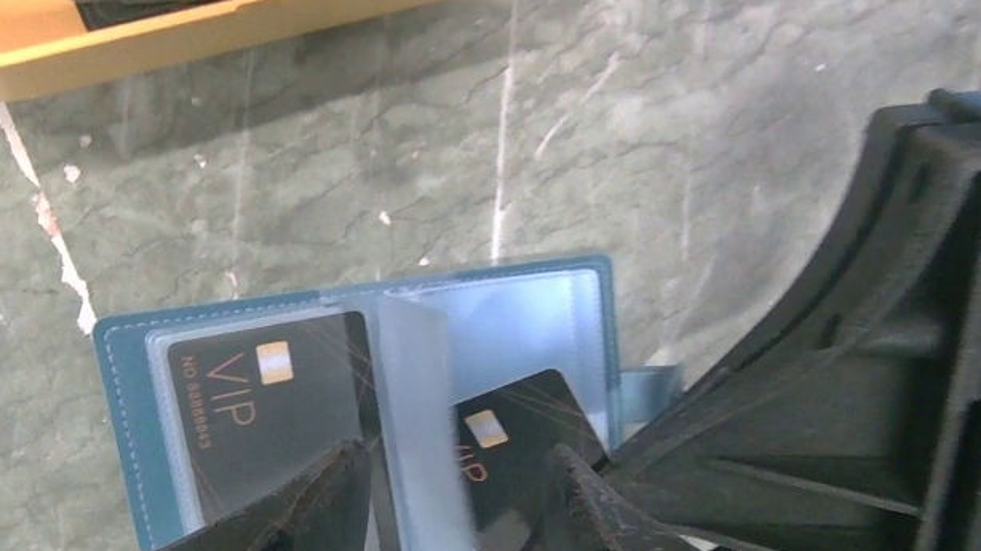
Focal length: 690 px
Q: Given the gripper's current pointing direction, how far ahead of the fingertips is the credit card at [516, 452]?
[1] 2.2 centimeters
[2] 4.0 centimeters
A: [1]
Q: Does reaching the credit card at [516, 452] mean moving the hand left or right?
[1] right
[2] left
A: [1]
